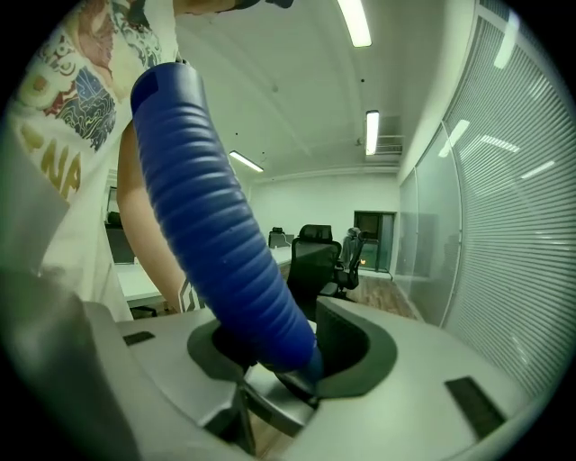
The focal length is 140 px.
What is the depth value of the spot at pixel (364, 219)? Say it as you would aloud.
Answer:
Three hundred seventy-seven centimetres
Estimate the true distance between the spot at pixel (306, 177) and the spot at pixel (290, 172). Say it as you would aloud.
Answer:
Sixty-six centimetres
How far is the spot at pixel (296, 221) from me, looking through this camera? Say it as you would aloud.
Answer:
Four hundred fifty centimetres
Say the depth of the spot at pixel (406, 259). Say it as you would aloud.
Answer:
Two hundred thirty-two centimetres
Quick sanity check: the spot at pixel (367, 294) more than 160 centimetres out from the camera? Return a boolean.
Answer:
True
